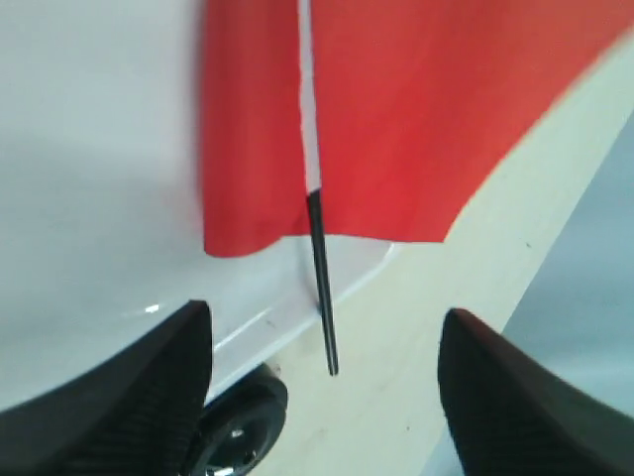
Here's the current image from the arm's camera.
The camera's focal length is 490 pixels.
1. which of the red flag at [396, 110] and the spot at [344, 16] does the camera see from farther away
red flag at [396, 110]
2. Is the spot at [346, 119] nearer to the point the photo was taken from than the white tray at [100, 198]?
no
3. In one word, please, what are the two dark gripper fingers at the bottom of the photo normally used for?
Gripping
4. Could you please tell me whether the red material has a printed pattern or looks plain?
The red material looks plain, with no printed pattern visible.
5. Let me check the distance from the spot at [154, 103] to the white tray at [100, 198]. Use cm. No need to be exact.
3
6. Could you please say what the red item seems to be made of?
It seems to be made of a thin, flexible sheet material, such as cloth or paper.
